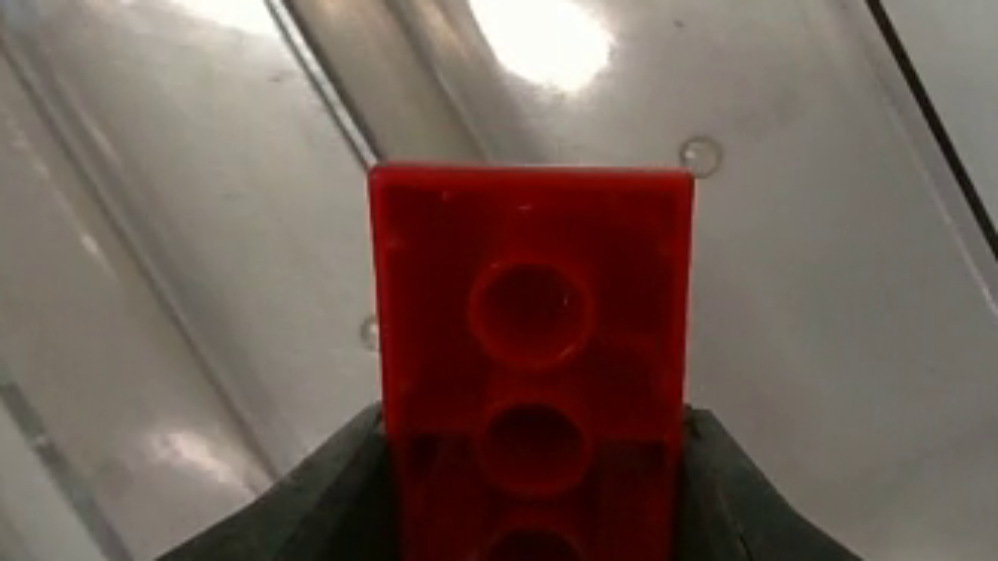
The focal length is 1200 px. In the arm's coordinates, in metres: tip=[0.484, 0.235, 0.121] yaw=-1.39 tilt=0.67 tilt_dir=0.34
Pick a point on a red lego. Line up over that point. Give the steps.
Red lego: pixel (529, 423)
Going straight down, the gripper lands at: (538, 432)
Gap right in the image ≈ 0.002 m
Gap up in the image ≈ 0.008 m
Image right, in the arm's axes = (cos(yaw), sin(yaw)) = (cos(-1.39), sin(-1.39)) = (0.180, -0.984)
Image up, in the arm's axes = (-sin(yaw), cos(yaw)) = (0.984, 0.180)
Move = gap right · image right + gap up · image up = 0.002 · (0.180, -0.984) + 0.008 · (0.984, 0.180) = (0.008, -0.001) m
Goal = tip + move = (0.484, 0.235) + (0.008, -0.001) = (0.492, 0.234) m
Distance to move = √(0.008² + (-0.001)²) = 0.008 m
Lined up before moving (within 0.02 m)? 0.008 < 0.02, so yes
